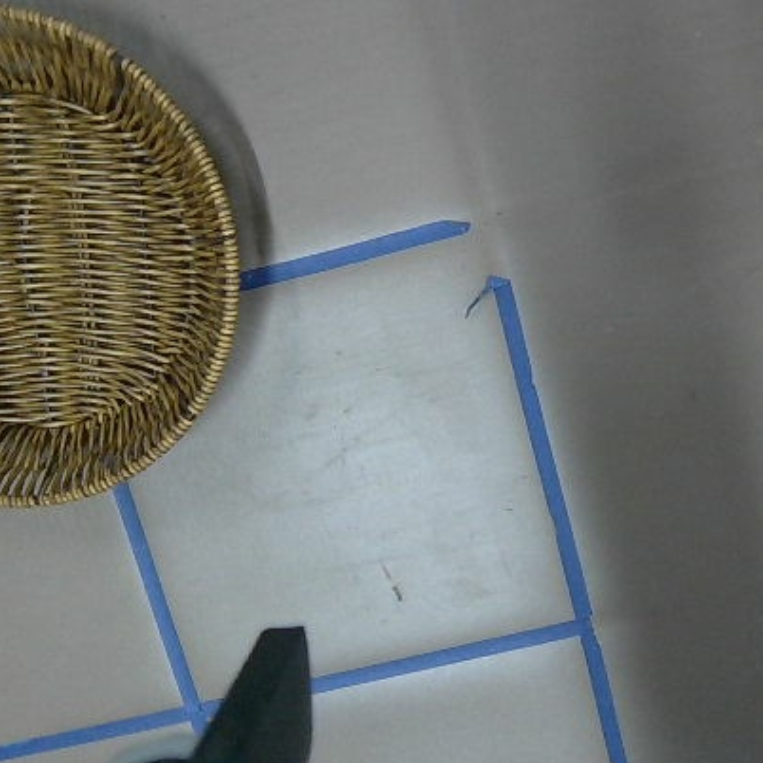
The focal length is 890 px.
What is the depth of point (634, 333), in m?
0.474
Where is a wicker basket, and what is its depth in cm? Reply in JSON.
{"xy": [37, 160], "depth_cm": 46.2}
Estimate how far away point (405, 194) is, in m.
0.464
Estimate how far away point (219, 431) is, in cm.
49.2
